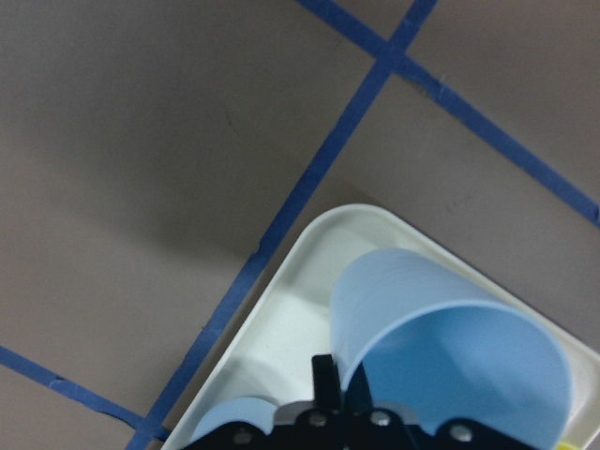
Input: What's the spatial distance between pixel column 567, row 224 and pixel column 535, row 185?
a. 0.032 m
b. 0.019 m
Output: a. 0.032 m
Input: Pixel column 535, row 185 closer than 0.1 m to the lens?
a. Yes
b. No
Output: b. No
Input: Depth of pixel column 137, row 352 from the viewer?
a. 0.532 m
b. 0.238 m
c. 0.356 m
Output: b. 0.238 m
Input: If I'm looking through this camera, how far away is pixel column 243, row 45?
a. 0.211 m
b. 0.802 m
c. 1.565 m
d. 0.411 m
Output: a. 0.211 m
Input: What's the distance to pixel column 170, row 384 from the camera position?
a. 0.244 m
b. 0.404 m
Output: a. 0.244 m
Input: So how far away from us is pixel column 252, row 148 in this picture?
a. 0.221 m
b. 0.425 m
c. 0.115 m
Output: a. 0.221 m
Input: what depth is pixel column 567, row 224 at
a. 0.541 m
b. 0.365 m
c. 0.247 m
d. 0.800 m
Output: c. 0.247 m
